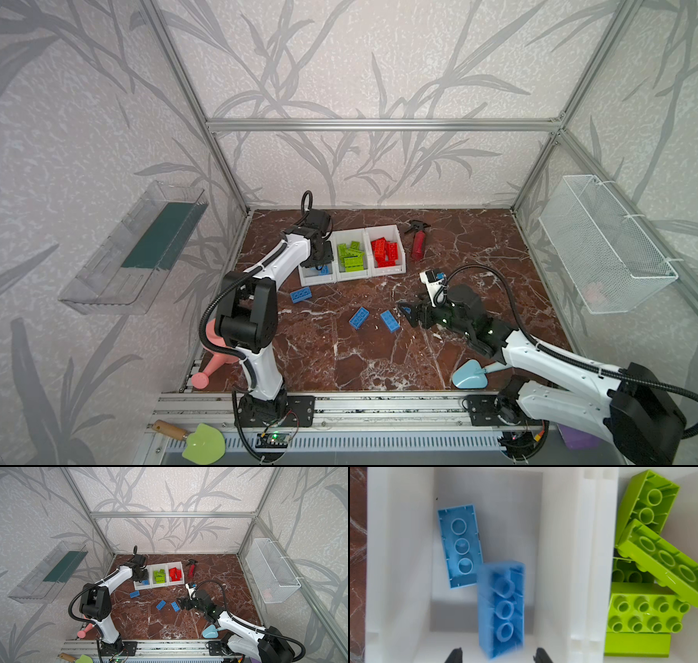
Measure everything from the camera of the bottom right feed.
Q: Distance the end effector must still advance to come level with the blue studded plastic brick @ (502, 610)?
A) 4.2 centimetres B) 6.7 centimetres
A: A) 4.2 centimetres
